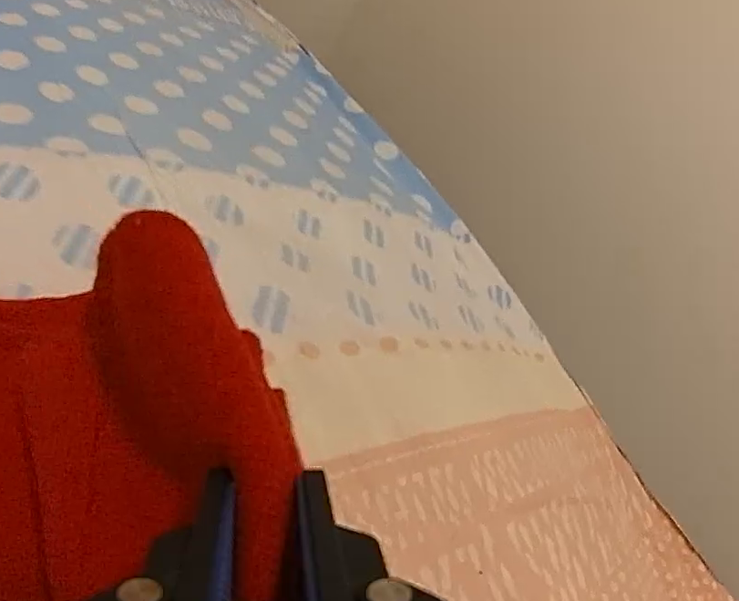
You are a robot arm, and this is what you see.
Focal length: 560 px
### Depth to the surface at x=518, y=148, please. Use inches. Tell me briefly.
Roughly 57.1 inches from the viewpoint.

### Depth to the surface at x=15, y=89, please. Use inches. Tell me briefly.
Roughly 12.8 inches from the viewpoint.

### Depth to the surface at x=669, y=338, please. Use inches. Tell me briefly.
Roughly 47.9 inches from the viewpoint.

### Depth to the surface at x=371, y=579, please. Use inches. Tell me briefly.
Roughly 3.1 inches from the viewpoint.

